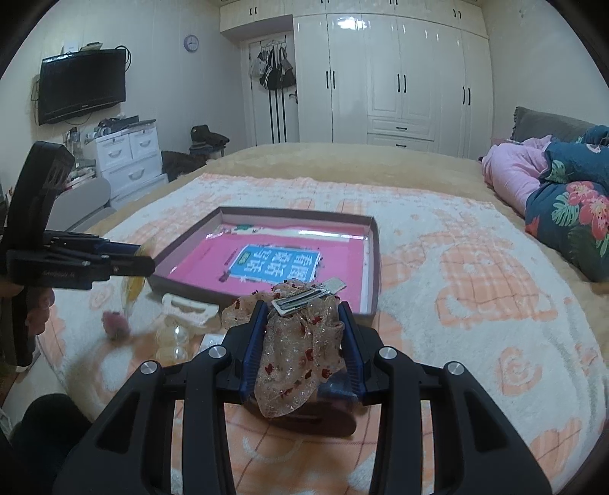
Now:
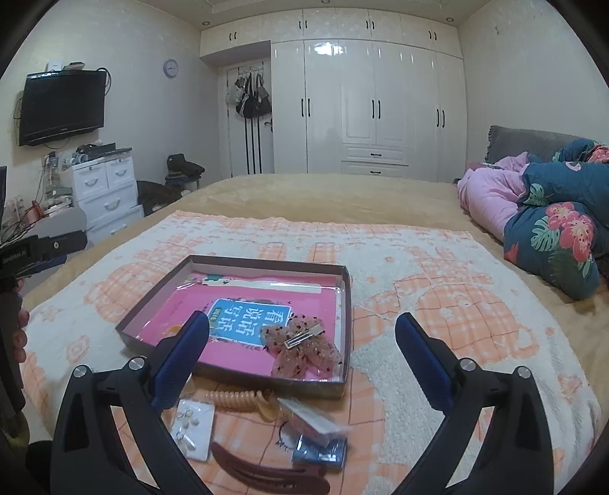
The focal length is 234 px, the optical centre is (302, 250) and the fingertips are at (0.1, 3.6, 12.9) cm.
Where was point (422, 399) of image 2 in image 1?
[449, 343]
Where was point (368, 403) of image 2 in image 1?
[395, 342]
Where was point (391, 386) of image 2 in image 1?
[418, 328]
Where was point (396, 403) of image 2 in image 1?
[422, 344]
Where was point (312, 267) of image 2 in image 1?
[341, 217]
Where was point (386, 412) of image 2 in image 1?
[413, 352]
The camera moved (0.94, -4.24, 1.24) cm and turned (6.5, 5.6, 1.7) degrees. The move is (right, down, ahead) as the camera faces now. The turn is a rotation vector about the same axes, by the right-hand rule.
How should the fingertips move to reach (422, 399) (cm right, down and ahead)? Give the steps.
In image 1: (449, 343)
Lens distortion: too large to triangulate
Depth by eye ≈ 18.6 cm
Right of the camera ≈ 12.8 cm
Down from the camera ≈ 15.8 cm
Offset = (right, down, depth) - fingertips = (12.8, 15.8, 18.6) - (0.1, 3.6, 12.9) = (12.7, 12.2, 5.7) cm
Would closing now pinch that exact spot? no
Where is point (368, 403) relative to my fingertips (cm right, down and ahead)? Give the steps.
In image 1: (395, 342)
Lens distortion: too large to triangulate
Depth by eye ≈ 19.6 cm
Right of the camera ≈ 6.8 cm
Down from the camera ≈ 15.8 cm
Offset = (right, down, depth) - fingertips = (6.8, 15.8, 19.6) - (0.1, 3.6, 12.9) = (6.7, 12.2, 6.7) cm
Would closing now pinch that exact spot? no
